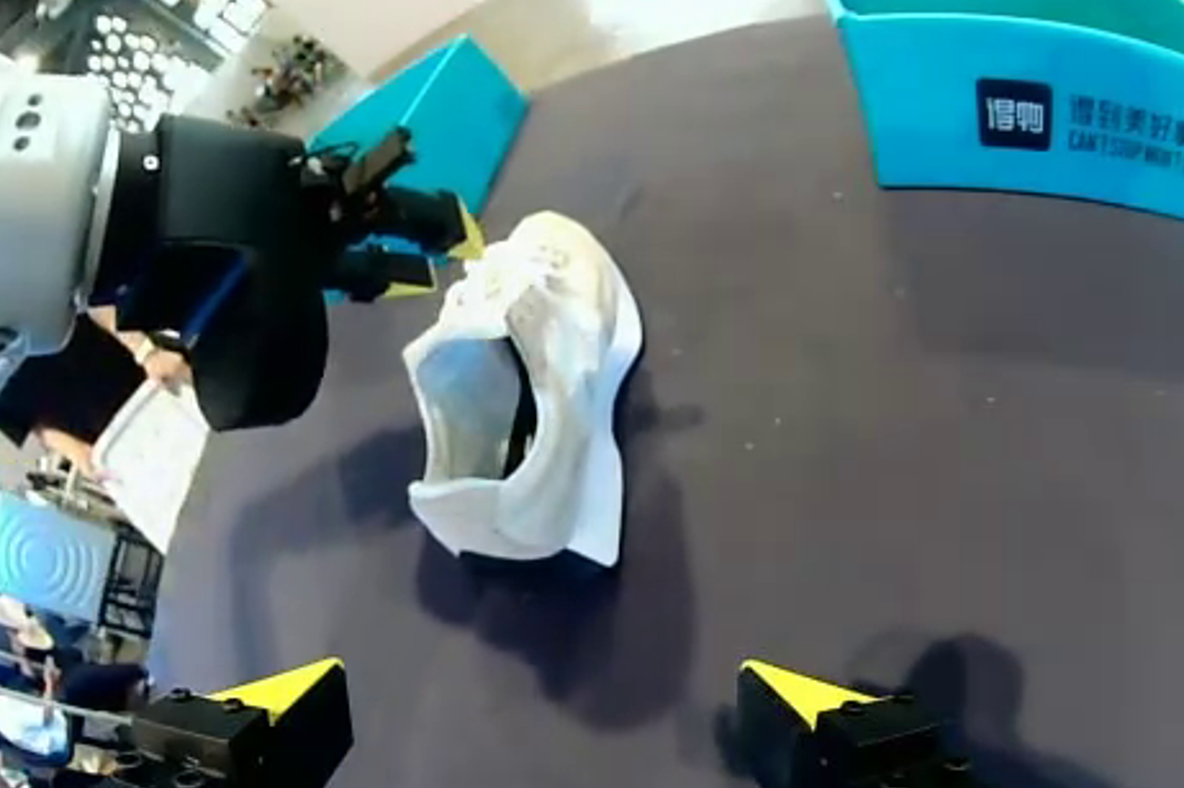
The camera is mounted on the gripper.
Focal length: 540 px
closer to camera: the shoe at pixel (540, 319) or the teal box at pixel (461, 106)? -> That would be the shoe.
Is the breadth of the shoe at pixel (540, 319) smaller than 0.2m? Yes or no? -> Yes
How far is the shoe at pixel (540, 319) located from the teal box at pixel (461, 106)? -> About 16.2in.
